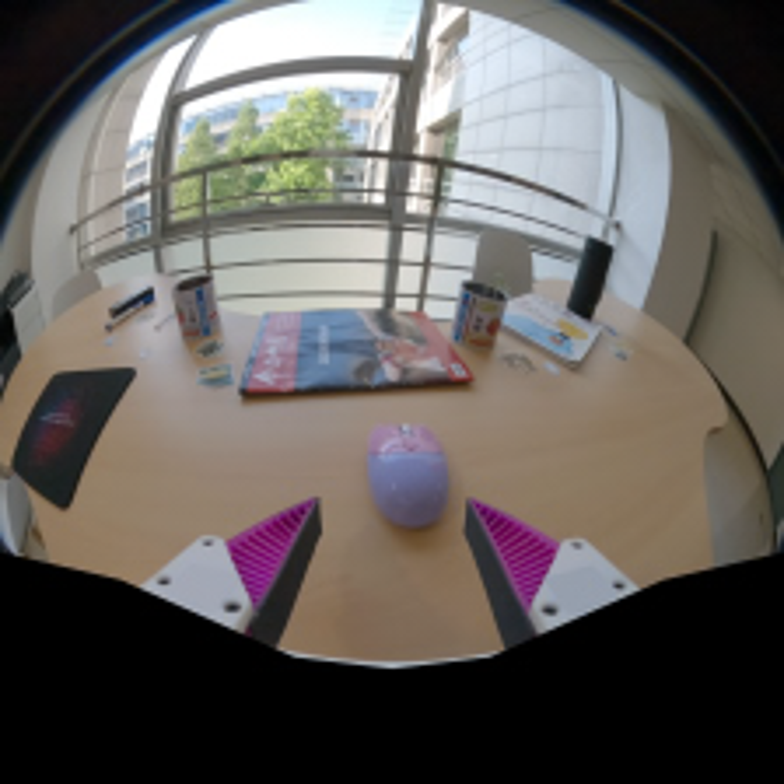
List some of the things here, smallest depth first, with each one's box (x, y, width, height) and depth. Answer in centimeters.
1. purple computer mouse: [368, 424, 80, 104], 22.7 cm
2. printed mug: [172, 276, 48, 60], 36.1 cm
3. magazine: [238, 308, 234, 88], 39.5 cm
4. printed mug: [452, 280, 56, 66], 40.5 cm
5. black cylindrical speaker: [567, 238, 45, 80], 55.1 cm
6. white booklet: [504, 294, 98, 74], 55.4 cm
7. white chair: [472, 228, 60, 70], 129.7 cm

